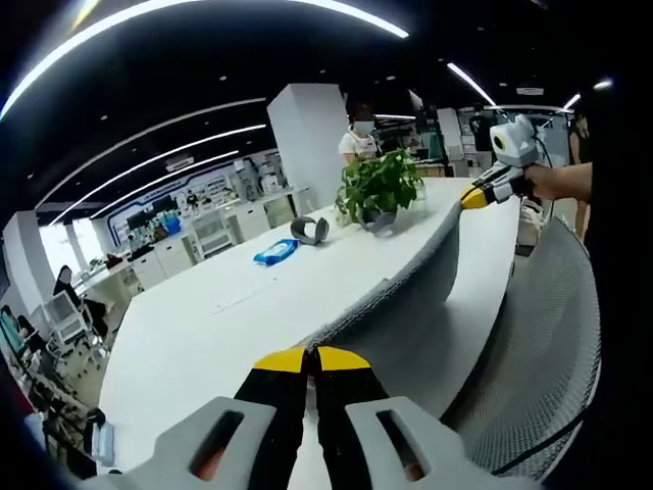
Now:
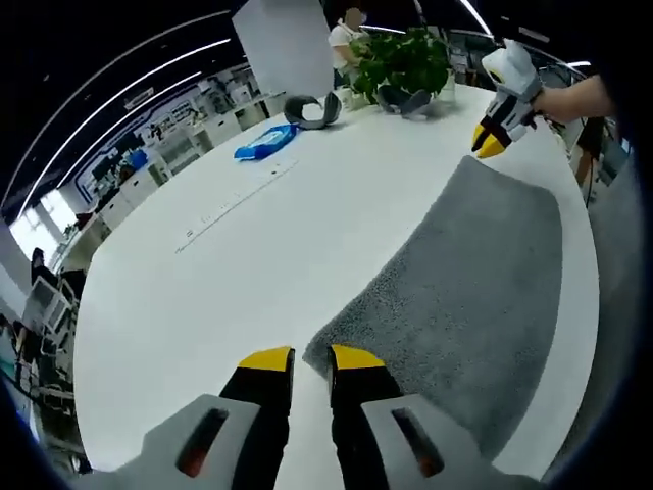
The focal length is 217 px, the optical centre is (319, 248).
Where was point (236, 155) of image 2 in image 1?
[254, 259]
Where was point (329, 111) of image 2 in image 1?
[319, 233]
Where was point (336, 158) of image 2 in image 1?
[312, 273]
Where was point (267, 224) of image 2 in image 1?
[263, 310]
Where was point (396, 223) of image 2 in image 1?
[324, 316]
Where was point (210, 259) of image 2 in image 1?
[230, 323]
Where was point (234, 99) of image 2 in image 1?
[264, 188]
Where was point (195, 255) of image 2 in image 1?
[221, 320]
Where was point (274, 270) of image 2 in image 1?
[261, 332]
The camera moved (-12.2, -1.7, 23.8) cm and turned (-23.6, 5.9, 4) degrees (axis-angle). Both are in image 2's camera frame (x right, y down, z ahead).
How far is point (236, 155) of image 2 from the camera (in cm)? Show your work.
In image 1: (254, 259)
Lens distortion: too large to triangulate
Depth ≈ 51.9 cm
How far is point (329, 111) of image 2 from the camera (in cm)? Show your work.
In image 1: (319, 233)
Lens distortion: too large to triangulate
Depth ≈ 48.7 cm
